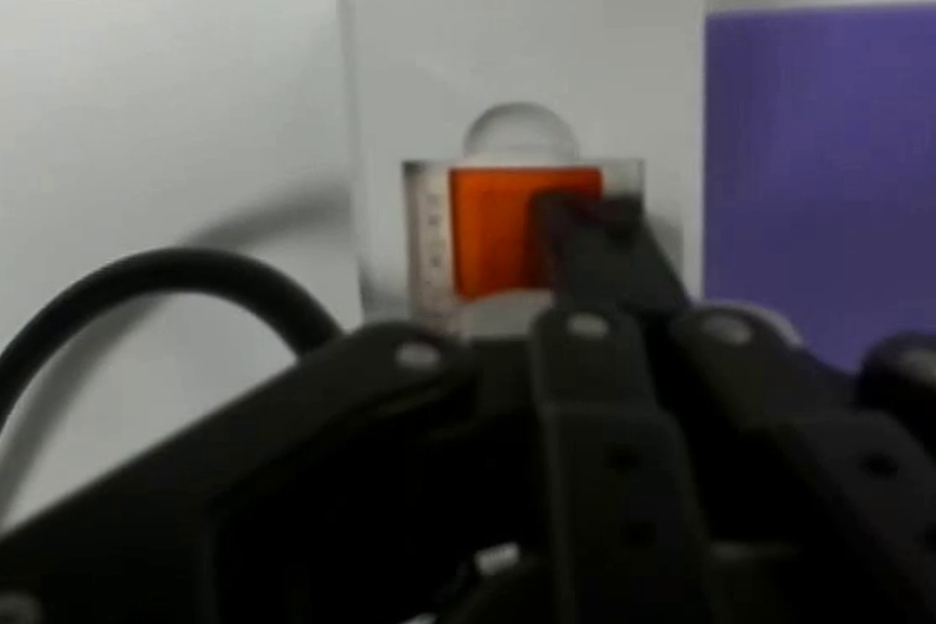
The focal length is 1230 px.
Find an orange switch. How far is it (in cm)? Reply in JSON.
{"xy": [492, 189], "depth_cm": 16.9}
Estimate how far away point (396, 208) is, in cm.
17.2
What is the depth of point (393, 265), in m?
0.17
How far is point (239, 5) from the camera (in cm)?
21.0
